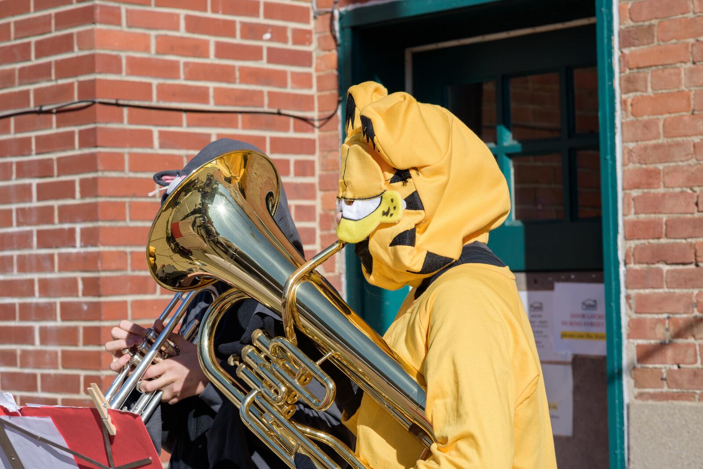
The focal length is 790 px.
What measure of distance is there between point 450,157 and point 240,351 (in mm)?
745

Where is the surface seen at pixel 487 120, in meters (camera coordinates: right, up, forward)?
(0.66, 0.55, 3.79)

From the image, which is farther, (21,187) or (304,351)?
(21,187)

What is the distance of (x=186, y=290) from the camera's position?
211 centimetres

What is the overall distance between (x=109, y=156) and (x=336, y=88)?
113cm

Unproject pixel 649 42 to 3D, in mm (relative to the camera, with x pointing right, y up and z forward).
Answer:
(1139, 735, 3006)

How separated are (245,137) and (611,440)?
6.69 feet

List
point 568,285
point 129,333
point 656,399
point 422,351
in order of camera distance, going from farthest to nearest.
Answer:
1. point 568,285
2. point 656,399
3. point 129,333
4. point 422,351

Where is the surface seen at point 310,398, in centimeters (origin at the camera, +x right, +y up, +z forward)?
(-9, -38, 181)

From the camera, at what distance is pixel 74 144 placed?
3346mm

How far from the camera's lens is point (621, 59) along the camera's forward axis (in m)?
3.06

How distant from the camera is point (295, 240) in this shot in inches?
94.1

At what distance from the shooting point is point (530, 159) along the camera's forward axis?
3729 millimetres

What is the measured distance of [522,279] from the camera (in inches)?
145

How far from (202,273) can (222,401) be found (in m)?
0.41

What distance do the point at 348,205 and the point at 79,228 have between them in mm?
1899

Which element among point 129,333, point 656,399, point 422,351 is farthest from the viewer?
point 656,399

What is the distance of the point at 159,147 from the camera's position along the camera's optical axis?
11.2ft

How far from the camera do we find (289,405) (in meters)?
1.88

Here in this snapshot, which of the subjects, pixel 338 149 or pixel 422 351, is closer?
pixel 422 351

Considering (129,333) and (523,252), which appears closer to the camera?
(129,333)

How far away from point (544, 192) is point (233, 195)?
2.05 meters

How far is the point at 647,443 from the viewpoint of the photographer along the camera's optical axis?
9.80ft
